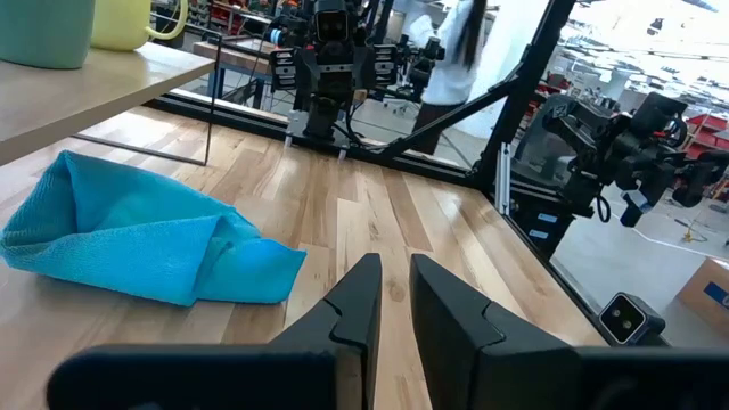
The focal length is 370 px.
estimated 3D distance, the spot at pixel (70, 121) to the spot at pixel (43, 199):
13.0 centimeters
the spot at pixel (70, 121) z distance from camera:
20.7 centimeters
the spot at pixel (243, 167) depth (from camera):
57.4 centimeters
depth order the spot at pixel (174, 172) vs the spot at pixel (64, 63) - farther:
the spot at pixel (174, 172)
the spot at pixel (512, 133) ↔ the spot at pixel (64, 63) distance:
70.1 centimeters
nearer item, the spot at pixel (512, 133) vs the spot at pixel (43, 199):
the spot at pixel (43, 199)
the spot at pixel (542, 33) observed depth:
66.0 centimeters
